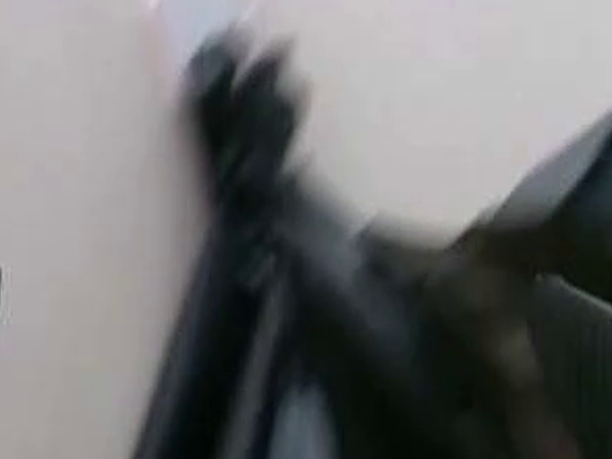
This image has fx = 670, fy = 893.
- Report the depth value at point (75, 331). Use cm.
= 28.5
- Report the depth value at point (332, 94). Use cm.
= 44.0
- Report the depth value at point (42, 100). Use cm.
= 28.6
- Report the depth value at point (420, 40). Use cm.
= 52.3
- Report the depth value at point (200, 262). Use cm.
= 33.2
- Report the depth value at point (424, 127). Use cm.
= 51.4
